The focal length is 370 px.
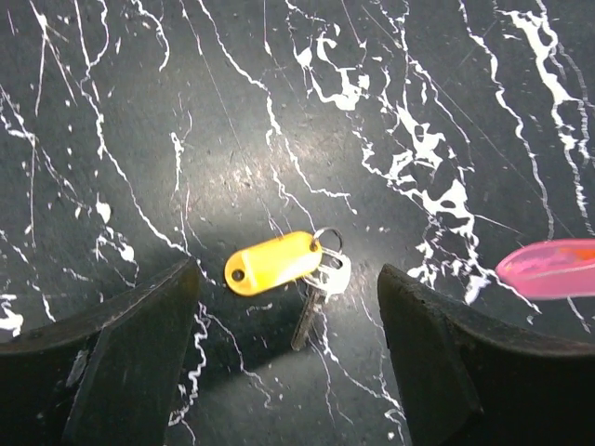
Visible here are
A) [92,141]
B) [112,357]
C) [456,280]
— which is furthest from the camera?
[456,280]

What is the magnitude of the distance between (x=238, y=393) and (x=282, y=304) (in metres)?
0.05

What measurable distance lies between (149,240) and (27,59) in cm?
9.6

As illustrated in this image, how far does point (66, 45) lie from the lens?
0.16 meters

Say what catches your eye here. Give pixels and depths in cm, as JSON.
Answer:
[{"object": "black marbled table", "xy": [279, 111], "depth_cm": 18.4}, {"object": "yellow tag", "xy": [272, 263], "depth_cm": 17.5}, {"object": "silver key", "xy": [313, 302], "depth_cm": 18.6}]

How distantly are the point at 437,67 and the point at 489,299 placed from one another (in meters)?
0.14

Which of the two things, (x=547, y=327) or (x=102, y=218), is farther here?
(x=547, y=327)

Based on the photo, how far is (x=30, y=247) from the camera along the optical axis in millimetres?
160

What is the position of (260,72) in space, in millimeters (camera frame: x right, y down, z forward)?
(-15, -77, 182)

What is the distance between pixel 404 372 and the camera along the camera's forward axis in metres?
0.11

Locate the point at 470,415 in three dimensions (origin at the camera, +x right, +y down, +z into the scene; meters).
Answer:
(0.036, 0.038, 0.071)

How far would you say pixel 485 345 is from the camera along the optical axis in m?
0.07

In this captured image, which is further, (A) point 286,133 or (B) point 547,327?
(B) point 547,327

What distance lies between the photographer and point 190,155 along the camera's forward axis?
0.17 m

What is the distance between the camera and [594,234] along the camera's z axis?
0.737 feet

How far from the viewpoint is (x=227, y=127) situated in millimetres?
178

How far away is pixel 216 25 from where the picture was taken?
0.18m

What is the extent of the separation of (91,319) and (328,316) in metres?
0.12
